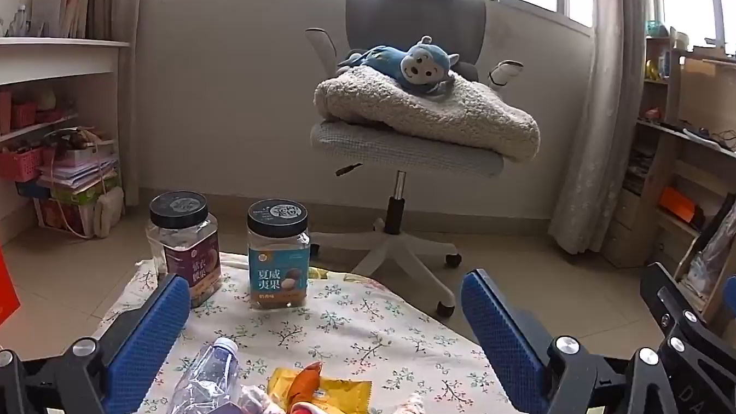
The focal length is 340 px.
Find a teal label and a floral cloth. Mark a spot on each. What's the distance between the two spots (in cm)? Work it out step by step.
Teal label: at (278, 252), depth ≈ 48.2 cm
Floral cloth: at (387, 329), depth ≈ 49.3 cm
Gap in the image plane ≈ 21.2 cm
Depth gap = 49.3 - 48.2 = 1.1 cm
Straight-line distance = sqrt(gap in the image plane^2 + depth gap^2) = sqrt(21.2^2 + 1.1^2) = 21.2 cm
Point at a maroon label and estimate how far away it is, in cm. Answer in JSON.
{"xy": [186, 257], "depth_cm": 45.9}
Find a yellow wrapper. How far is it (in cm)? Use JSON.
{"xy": [332, 395], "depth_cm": 35.7}
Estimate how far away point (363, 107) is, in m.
0.74
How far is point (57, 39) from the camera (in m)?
0.67
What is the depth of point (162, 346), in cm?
8.9
